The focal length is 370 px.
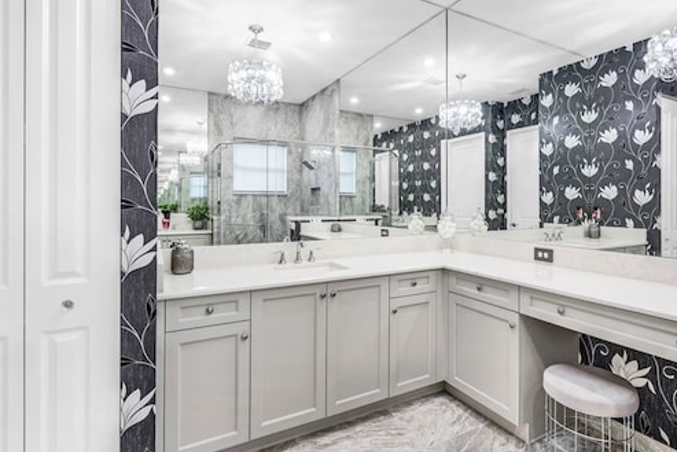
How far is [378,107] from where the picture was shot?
9.37ft

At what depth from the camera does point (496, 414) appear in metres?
2.11

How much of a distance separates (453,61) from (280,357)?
2475 millimetres

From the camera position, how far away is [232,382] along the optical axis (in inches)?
72.2

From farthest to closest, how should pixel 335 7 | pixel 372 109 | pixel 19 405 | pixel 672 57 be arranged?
pixel 372 109
pixel 335 7
pixel 672 57
pixel 19 405

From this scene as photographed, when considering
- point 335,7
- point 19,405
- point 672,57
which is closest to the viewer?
point 19,405

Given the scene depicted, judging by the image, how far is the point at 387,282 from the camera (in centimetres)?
223

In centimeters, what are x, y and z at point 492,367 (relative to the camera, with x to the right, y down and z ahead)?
(88, 80, 210)

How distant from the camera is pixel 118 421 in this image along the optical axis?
156 cm

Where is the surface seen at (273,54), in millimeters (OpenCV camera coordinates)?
(-412, -1116, 2408)

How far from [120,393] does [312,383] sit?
2.95 ft

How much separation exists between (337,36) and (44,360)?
7.80 feet

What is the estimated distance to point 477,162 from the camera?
2.87 metres

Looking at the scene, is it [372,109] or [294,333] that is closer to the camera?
[294,333]

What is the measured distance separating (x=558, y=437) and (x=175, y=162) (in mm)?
2595

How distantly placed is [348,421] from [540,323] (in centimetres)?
123

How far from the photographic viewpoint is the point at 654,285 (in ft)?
5.75

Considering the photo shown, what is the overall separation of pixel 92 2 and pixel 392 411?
2.51 m

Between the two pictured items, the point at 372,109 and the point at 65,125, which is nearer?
the point at 65,125

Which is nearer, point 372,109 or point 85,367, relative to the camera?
point 85,367

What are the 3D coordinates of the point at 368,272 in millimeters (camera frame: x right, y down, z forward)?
(179, 266, 2135)

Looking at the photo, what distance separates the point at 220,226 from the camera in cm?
227

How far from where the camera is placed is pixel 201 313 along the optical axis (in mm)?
1746
